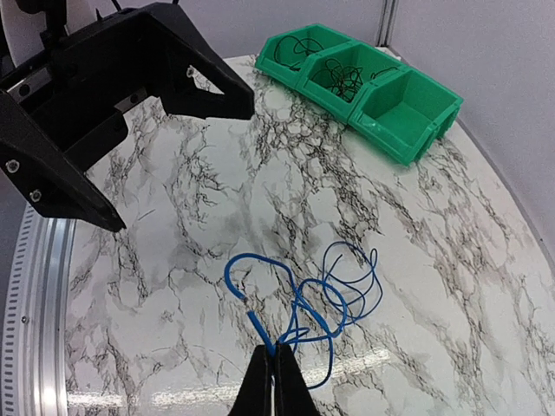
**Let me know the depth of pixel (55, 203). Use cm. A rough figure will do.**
Close to 12 centimeters.

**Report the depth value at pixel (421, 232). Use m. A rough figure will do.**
0.37 meters, roughly.

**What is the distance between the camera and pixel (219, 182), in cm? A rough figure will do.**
Close to 42 centimeters.

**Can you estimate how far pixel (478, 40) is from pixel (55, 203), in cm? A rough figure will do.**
roughly 66 centimeters

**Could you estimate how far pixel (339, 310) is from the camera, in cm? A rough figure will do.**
Roughly 31 centimeters.

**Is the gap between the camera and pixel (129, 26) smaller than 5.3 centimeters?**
no

